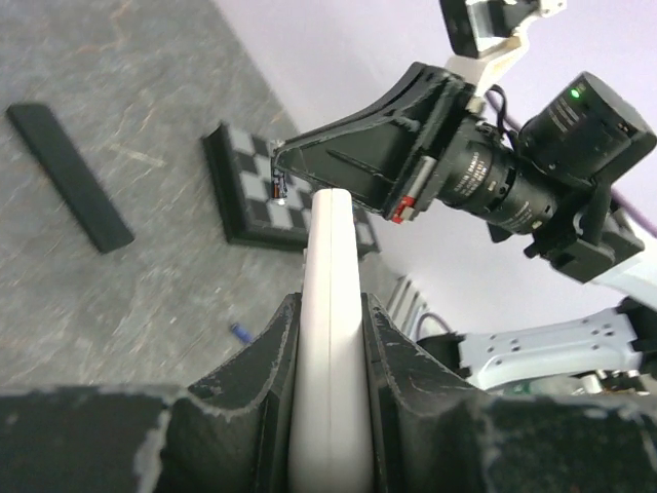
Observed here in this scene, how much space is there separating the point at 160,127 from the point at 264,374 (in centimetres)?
51.8

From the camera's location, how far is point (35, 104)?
0.41 m

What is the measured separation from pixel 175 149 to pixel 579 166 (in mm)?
436

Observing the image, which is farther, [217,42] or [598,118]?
[217,42]

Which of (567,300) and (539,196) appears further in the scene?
(567,300)

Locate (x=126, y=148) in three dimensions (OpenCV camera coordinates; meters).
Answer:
(-0.218, -0.106, 0.483)

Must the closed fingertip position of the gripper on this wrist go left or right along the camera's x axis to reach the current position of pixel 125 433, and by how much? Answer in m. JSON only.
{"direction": "left", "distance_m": 0.017}

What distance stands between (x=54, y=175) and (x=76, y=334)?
14.5cm

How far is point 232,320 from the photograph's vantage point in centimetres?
49.6

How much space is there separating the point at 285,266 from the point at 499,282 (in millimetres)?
448

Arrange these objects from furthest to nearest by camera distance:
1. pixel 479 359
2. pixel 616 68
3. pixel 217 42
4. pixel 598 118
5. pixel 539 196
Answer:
1. pixel 217 42
2. pixel 616 68
3. pixel 479 359
4. pixel 539 196
5. pixel 598 118

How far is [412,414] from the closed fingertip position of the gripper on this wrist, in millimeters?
93

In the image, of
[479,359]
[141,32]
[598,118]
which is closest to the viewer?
[598,118]

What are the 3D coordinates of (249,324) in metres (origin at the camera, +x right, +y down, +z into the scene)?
(-0.090, 0.089, 0.514)

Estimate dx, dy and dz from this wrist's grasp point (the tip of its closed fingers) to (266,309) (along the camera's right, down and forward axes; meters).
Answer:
(-0.077, 0.058, 0.396)

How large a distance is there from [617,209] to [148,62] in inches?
21.79

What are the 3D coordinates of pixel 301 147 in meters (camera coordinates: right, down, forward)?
(-0.017, -0.064, 0.287)

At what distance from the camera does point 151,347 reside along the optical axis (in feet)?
1.33

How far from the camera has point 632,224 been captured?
0.36 metres

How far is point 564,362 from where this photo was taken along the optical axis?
1.632 ft

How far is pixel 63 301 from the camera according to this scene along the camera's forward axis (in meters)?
0.36

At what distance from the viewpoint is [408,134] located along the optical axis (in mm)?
288

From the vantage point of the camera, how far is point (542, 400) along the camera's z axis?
0.03 metres

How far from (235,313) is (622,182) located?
2.071 feet

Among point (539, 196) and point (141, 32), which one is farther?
point (141, 32)

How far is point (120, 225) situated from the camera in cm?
42.8

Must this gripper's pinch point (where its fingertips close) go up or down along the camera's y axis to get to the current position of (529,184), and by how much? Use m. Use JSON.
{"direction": "up", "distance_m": 0.064}
